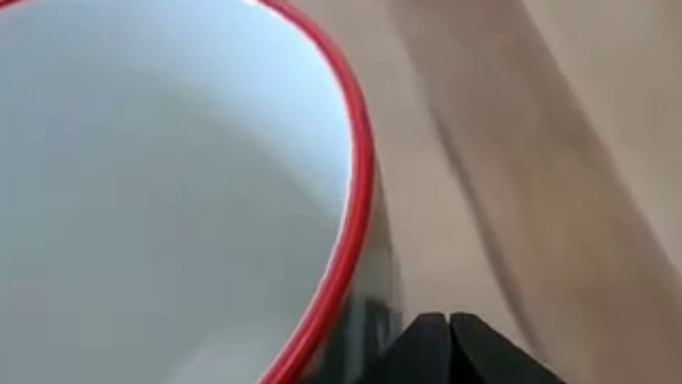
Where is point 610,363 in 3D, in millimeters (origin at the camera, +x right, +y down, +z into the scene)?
(65, 41, 160)

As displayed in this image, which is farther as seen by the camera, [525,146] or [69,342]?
[525,146]

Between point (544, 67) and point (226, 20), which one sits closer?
point (226, 20)

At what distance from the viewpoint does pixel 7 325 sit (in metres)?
0.128

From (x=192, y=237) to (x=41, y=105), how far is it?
1.46 inches

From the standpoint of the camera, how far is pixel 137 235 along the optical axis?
13.9 centimetres

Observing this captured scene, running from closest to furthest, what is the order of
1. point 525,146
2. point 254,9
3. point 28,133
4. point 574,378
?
point 254,9 → point 28,133 → point 574,378 → point 525,146

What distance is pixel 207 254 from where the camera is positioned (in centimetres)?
14.3

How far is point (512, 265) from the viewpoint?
18.2 centimetres

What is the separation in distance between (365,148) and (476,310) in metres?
0.104

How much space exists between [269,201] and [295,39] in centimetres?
3.9

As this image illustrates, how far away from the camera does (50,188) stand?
128 mm

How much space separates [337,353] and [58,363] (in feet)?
0.264

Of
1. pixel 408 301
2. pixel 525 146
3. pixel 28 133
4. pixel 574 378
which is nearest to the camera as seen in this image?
pixel 28 133

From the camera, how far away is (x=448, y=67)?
9.03 inches

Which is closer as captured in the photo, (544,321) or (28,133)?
(28,133)

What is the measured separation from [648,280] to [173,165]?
120 millimetres

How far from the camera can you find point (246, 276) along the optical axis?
14.4cm

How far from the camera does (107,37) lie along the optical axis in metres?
0.116

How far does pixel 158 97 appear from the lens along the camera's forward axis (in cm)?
12.1

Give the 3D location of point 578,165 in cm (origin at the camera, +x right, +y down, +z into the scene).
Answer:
(6.9, -0.8, 19.6)

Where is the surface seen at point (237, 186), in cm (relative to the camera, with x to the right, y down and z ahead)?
(-1.9, -0.1, 13.0)

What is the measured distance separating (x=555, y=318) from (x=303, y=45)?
0.351 ft
